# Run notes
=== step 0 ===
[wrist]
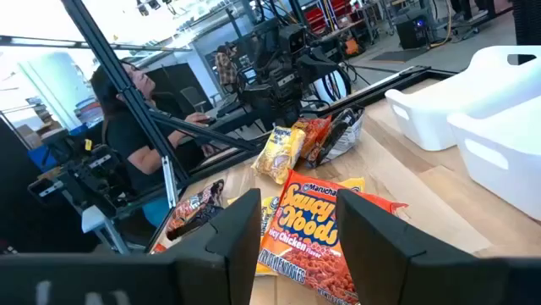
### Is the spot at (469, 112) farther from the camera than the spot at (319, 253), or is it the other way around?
The spot at (469, 112)

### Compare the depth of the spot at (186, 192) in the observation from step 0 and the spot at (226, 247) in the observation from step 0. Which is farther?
The spot at (186, 192) in the observation from step 0

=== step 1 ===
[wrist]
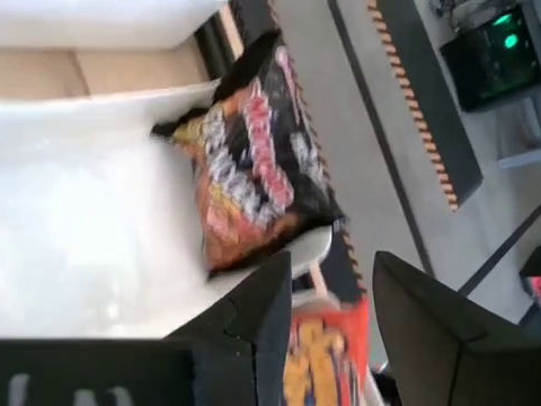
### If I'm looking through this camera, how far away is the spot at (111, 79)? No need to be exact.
Roughly 27 cm

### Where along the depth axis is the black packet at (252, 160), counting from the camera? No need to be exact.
Roughly 23 cm

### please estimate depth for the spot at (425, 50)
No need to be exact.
Roughly 206 cm

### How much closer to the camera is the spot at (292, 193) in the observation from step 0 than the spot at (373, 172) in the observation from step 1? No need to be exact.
133 cm

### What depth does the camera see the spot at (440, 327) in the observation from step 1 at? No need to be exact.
Roughly 6 cm

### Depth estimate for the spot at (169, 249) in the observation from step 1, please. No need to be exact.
Roughly 27 cm

